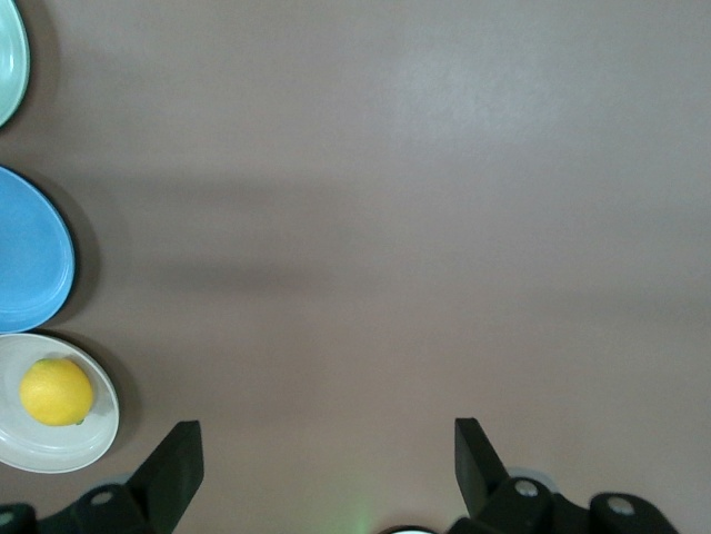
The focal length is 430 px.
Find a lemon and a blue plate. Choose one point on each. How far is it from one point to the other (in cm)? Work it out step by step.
Lemon: pixel (56, 388), depth ≈ 47.6 cm
Blue plate: pixel (36, 241), depth ≈ 46.8 cm
Offset across the image ≈ 16.5 cm
Depth offset = 47.6 − 46.8 = 0.8 cm
Distance = √(offset across the image² + depth offset²) = √(16.5² + 0.8²) = 16.5 cm
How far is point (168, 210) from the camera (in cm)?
46.9
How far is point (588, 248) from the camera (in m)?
0.481
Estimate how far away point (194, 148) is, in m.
0.451
